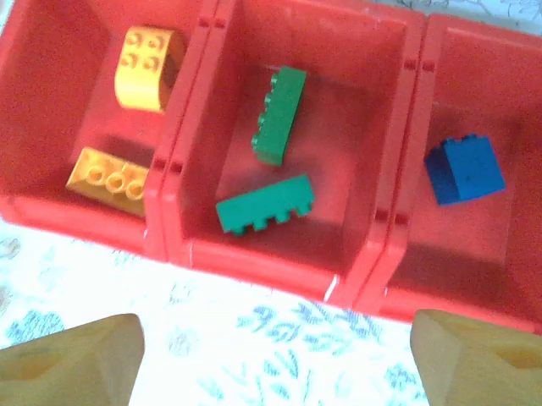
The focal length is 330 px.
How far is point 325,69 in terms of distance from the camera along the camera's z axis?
0.251 m

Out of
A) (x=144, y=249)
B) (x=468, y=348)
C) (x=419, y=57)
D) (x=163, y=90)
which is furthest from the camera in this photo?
(x=163, y=90)

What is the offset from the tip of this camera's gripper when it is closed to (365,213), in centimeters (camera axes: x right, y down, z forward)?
(5.0, -3.0, 9.3)

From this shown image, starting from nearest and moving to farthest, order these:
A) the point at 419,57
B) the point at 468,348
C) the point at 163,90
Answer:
the point at 468,348
the point at 419,57
the point at 163,90

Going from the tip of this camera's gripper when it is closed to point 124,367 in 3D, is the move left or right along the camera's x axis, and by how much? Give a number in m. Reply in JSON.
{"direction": "left", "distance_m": 0.039}

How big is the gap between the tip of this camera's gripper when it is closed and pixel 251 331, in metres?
0.158

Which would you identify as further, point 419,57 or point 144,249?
point 144,249

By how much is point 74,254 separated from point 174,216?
0.401 ft

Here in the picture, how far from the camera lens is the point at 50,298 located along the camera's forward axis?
246mm

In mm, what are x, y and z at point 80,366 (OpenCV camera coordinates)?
(-39, 33, 65)

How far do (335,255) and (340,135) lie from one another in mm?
92

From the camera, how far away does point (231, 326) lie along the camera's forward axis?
0.789ft

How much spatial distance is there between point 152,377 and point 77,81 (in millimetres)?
226

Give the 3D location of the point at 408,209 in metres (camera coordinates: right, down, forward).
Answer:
(0.070, 0.003, 0.171)

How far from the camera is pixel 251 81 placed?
26.4cm

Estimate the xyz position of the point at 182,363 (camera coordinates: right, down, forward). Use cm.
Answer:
(-6.6, 11.6, 23.7)

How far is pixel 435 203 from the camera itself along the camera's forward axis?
24.8cm

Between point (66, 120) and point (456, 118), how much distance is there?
299 mm

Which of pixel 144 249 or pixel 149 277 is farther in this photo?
pixel 149 277

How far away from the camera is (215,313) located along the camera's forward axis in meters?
0.242

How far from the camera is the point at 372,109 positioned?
9.49 inches

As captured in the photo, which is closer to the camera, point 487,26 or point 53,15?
point 487,26

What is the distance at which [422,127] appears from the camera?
0.178m

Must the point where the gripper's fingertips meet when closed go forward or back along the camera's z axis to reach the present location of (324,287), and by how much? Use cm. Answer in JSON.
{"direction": "forward", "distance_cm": 11.3}

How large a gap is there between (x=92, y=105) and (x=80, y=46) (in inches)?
1.69

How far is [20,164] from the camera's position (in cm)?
21.7

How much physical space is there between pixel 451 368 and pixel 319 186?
0.183 meters
